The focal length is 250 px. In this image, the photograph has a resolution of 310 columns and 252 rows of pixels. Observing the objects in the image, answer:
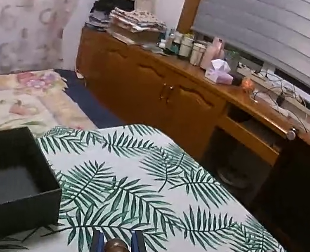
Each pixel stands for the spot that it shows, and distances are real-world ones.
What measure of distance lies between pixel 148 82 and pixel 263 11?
98.2 cm

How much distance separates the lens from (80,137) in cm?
43.5

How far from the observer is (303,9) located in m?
1.338

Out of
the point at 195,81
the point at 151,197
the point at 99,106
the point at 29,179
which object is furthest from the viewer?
the point at 195,81

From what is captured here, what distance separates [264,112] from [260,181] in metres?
0.515

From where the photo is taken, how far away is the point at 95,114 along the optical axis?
1.192 metres

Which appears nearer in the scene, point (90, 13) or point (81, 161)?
point (81, 161)

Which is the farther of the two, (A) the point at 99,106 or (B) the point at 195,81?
(B) the point at 195,81

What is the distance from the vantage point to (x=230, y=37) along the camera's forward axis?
176.9 cm

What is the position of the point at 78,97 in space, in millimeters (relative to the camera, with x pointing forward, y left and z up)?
(1300, 399, 158)

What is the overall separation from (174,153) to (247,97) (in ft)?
3.617

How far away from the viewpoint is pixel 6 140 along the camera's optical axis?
0.974ft

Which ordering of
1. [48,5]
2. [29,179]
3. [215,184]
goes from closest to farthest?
1. [29,179]
2. [215,184]
3. [48,5]

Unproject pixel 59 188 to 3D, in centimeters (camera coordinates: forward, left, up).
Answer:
(24.4, 9.9, -6.3)

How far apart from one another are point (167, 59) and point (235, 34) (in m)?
0.569

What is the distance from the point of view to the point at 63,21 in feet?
6.556

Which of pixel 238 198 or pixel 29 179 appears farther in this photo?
pixel 238 198

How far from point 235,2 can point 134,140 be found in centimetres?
167.7

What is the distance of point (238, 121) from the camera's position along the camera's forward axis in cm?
132.9

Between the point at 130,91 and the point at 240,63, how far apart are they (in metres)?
0.822

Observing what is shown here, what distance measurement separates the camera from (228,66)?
1501mm

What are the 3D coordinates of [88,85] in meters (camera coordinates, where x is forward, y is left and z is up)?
(2.222, 0.584, 0.375)

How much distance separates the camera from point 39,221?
24.4 centimetres
